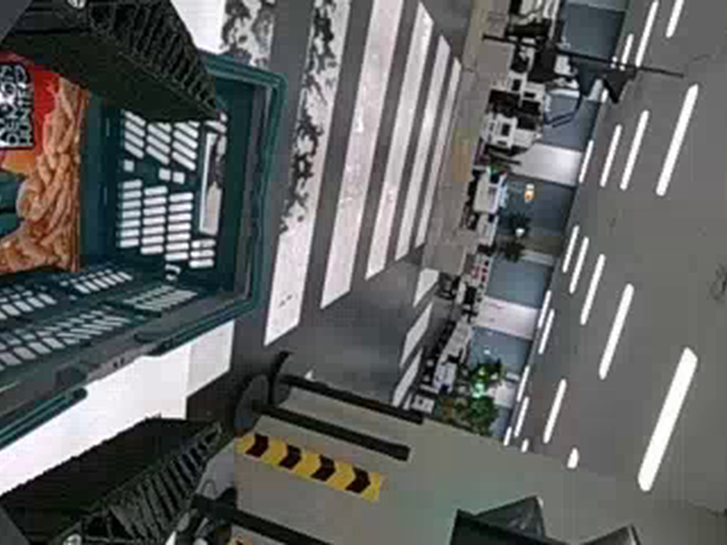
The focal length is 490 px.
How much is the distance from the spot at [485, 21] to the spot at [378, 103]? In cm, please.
337.7 cm.

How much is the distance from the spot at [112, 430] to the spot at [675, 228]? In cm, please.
547.8 cm.

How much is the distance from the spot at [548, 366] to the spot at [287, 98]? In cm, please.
960.8 cm.

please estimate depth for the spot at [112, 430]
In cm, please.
56.7 cm.

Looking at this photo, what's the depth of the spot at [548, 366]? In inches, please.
406.9 in.

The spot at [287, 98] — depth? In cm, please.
224.3 cm.

